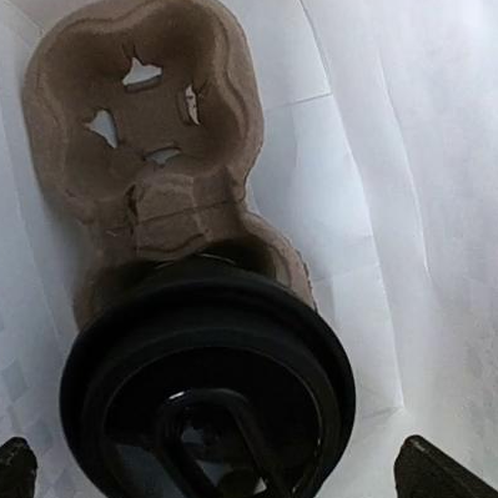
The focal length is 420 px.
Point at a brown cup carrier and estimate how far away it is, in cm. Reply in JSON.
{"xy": [155, 191], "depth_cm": 18.2}
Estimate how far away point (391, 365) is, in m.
0.234
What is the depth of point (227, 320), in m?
0.105
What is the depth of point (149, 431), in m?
0.106
